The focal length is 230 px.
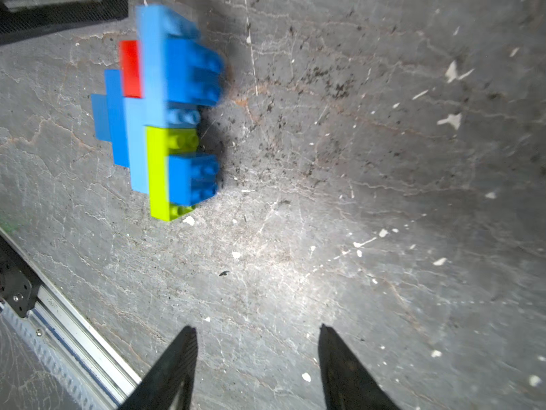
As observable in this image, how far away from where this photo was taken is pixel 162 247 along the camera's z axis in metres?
0.22

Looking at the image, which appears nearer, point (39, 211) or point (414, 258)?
point (414, 258)

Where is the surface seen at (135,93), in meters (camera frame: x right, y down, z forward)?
(-0.088, -0.066, 0.142)

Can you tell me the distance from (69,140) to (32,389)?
0.38m

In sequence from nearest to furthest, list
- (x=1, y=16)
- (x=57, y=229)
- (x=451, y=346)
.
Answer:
(x=1, y=16), (x=451, y=346), (x=57, y=229)

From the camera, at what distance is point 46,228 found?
0.27 m

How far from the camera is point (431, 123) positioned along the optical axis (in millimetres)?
142

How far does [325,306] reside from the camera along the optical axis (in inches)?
7.09

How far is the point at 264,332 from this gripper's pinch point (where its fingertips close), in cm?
11.7

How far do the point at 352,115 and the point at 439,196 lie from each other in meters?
0.07

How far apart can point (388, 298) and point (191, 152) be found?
0.555 feet

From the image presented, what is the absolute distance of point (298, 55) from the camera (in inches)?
6.14

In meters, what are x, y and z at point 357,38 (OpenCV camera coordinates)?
(0.052, -0.096, 0.145)

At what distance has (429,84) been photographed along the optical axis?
140 millimetres

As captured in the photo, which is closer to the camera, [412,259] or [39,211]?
[412,259]

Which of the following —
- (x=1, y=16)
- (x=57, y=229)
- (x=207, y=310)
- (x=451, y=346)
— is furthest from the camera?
(x=57, y=229)

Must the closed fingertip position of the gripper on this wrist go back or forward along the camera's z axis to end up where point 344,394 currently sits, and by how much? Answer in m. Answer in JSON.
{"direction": "back", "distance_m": 0.025}

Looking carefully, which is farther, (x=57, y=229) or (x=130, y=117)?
(x=57, y=229)

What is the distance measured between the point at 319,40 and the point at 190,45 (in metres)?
0.08

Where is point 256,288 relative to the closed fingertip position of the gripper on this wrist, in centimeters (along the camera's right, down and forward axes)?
(-1.0, 1.5, 10.0)

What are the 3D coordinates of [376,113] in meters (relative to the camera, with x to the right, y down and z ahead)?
(0.065, -0.054, 0.149)

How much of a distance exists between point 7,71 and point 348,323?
0.42 m

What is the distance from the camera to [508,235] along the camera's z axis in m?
0.14

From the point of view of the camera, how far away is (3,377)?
355mm

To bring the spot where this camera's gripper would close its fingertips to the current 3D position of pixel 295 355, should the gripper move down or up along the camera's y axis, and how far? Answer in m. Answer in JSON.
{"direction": "down", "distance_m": 0.067}

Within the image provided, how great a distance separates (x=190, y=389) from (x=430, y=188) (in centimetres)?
16.2

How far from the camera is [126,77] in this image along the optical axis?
0.14 metres
